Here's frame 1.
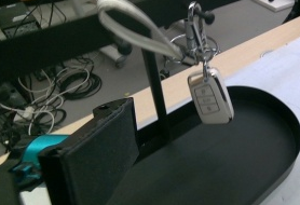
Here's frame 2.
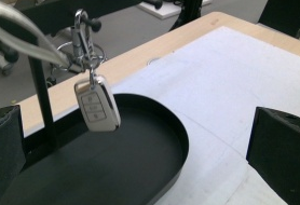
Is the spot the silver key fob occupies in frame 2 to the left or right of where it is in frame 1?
left
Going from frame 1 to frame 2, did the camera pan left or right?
right
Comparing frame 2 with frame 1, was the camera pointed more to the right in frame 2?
yes
